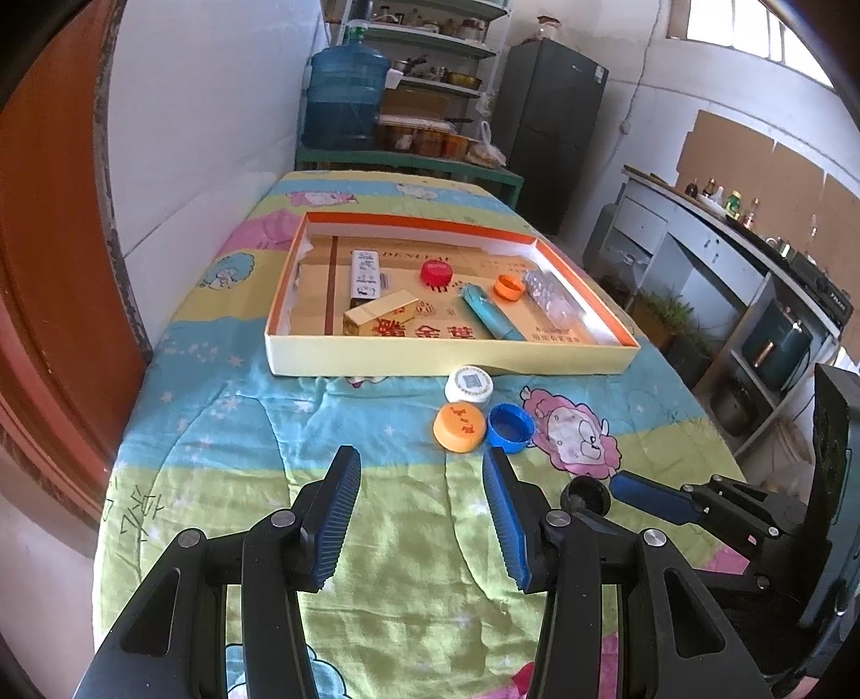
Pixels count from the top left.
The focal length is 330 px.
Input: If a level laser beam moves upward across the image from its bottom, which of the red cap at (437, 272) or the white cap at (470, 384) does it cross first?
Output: the white cap
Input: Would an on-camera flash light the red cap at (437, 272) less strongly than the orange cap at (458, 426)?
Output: yes
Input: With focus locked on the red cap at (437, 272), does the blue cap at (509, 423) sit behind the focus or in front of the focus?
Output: in front of the focus
